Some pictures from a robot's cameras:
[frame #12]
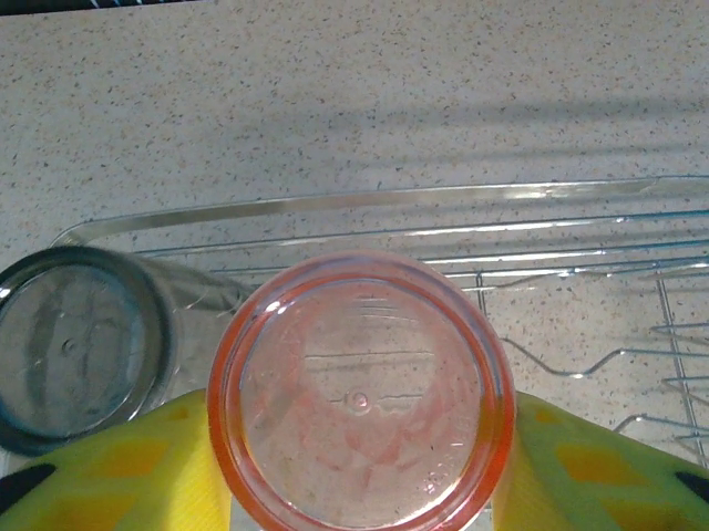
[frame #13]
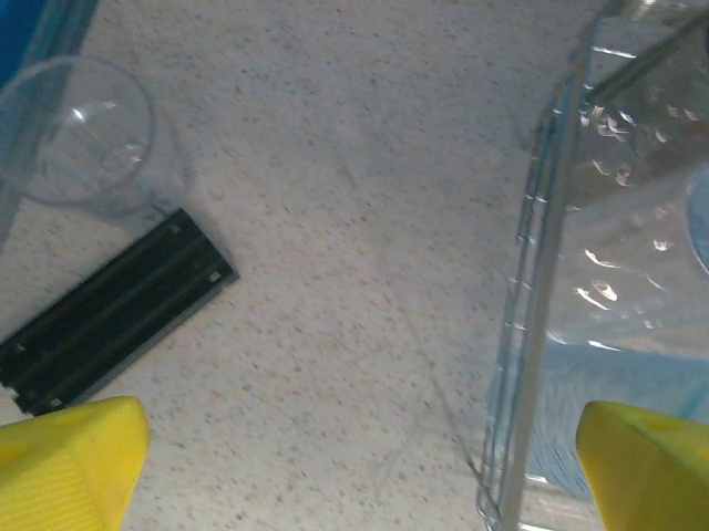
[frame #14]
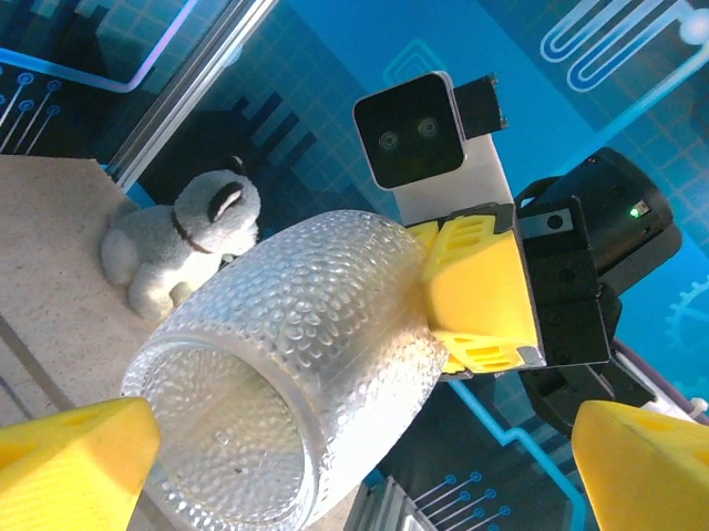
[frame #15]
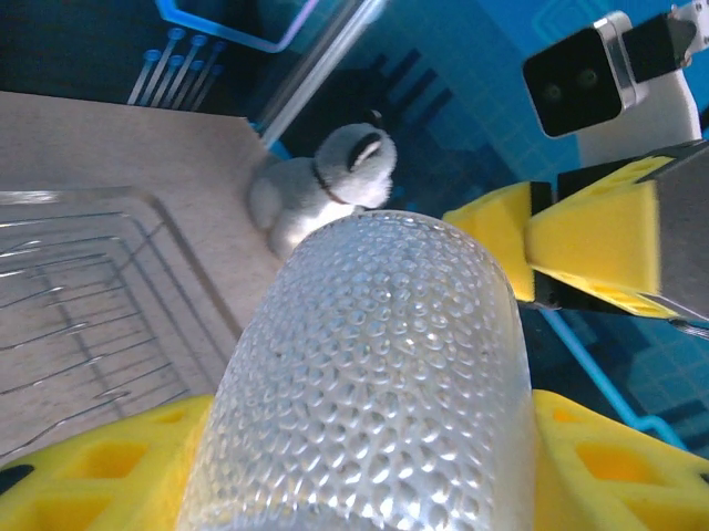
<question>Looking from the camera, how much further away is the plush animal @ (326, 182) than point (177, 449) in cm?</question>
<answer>52cm</answer>
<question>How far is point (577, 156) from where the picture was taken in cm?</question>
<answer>60cm</answer>
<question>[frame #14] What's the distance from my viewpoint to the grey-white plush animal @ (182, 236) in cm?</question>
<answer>56cm</answer>
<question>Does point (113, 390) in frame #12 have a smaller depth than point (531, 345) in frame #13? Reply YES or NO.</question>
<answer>YES</answer>
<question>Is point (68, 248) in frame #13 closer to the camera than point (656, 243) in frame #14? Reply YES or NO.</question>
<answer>NO</answer>
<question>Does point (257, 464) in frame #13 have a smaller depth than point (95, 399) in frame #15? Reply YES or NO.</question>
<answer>YES</answer>
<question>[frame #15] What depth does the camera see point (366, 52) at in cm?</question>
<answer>73cm</answer>
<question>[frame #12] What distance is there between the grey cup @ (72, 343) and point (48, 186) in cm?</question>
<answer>26cm</answer>
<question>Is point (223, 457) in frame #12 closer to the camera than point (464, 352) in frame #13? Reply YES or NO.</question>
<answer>YES</answer>
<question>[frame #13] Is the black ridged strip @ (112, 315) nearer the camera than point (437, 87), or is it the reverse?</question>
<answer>the black ridged strip @ (112, 315)</answer>
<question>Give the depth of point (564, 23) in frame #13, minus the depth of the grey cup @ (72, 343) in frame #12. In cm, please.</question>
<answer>23cm</answer>
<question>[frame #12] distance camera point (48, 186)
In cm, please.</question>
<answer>32cm</answer>
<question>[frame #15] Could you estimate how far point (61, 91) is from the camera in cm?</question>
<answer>53cm</answer>
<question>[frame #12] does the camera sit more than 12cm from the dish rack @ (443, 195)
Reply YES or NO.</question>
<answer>YES</answer>
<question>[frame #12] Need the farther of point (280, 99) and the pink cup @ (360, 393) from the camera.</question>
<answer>point (280, 99)</answer>
